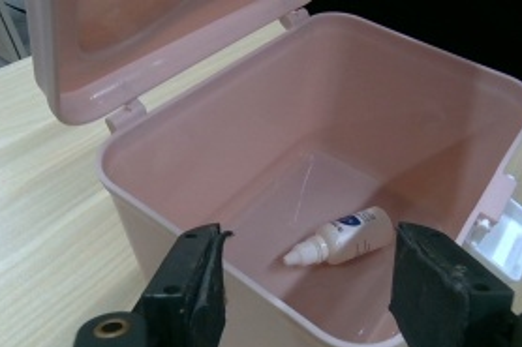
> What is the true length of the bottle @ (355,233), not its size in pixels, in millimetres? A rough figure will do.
89 mm.
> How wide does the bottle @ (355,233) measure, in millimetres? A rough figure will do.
30 mm.
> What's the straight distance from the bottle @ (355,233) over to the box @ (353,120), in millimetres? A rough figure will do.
98 mm.
